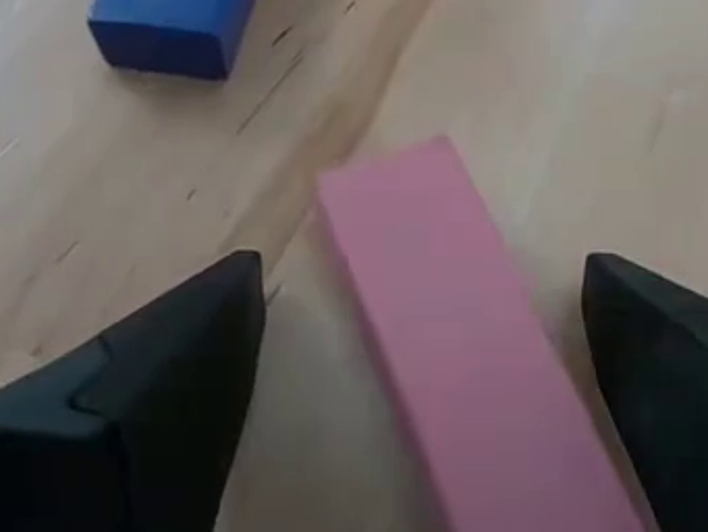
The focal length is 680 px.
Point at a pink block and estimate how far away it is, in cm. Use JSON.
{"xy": [503, 437], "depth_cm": 8.8}
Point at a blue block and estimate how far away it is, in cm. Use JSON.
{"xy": [171, 9], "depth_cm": 11.0}
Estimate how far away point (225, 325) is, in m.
0.085
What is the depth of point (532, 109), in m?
0.119
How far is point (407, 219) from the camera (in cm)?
10.3
